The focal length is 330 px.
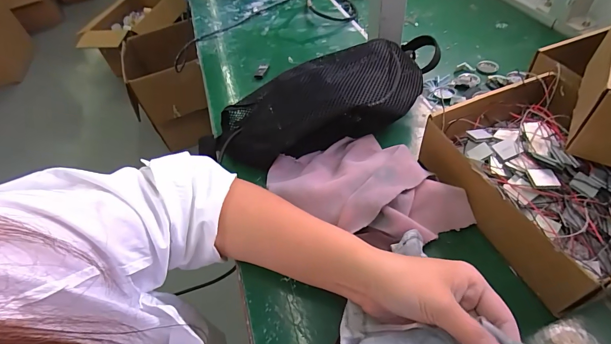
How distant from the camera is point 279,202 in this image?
31.2 cm

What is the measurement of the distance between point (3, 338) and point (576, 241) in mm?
396

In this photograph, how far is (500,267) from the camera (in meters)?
0.313

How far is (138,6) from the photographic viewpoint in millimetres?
2396

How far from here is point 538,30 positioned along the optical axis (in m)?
0.593

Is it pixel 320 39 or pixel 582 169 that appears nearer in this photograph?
pixel 582 169

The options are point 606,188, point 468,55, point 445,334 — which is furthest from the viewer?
point 468,55

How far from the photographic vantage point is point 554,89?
1.140 feet

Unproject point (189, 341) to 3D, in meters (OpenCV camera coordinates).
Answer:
(-0.094, 0.137, 0.264)

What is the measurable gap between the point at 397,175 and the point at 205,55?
1.547ft

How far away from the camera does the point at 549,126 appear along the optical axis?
33.2 centimetres

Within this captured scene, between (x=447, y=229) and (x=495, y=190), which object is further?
(x=447, y=229)

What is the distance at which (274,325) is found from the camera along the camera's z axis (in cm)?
29.5

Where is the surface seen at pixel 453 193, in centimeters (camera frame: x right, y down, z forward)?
(14.4, 2.2, 32.3)

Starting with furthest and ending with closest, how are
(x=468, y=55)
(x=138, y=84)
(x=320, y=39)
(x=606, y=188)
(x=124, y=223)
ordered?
(x=138, y=84) → (x=320, y=39) → (x=468, y=55) → (x=606, y=188) → (x=124, y=223)

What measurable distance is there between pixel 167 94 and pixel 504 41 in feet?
4.053

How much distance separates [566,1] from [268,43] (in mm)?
518

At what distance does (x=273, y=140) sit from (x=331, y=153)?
74mm

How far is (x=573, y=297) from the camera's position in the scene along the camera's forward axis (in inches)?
9.83

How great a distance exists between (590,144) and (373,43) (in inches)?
9.90

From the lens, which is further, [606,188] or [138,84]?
[138,84]

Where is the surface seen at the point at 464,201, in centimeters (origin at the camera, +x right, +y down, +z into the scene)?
(15.5, 2.9, 32.2)

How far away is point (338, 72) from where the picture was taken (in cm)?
40.0
